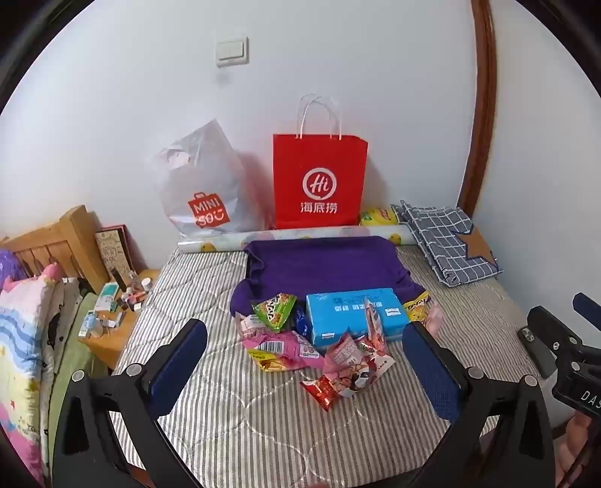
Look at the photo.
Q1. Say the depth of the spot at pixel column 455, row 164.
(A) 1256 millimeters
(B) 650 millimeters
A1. (B) 650 millimeters

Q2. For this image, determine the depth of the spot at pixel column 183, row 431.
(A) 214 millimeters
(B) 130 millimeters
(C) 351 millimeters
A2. (A) 214 millimeters

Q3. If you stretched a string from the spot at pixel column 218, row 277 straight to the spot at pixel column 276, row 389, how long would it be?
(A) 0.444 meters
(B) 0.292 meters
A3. (B) 0.292 meters

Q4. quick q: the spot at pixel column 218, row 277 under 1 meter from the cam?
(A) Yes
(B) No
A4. (A) Yes

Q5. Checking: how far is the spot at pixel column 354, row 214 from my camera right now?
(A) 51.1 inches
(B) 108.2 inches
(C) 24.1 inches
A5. (C) 24.1 inches

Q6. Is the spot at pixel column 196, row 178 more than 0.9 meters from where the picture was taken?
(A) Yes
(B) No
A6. (B) No

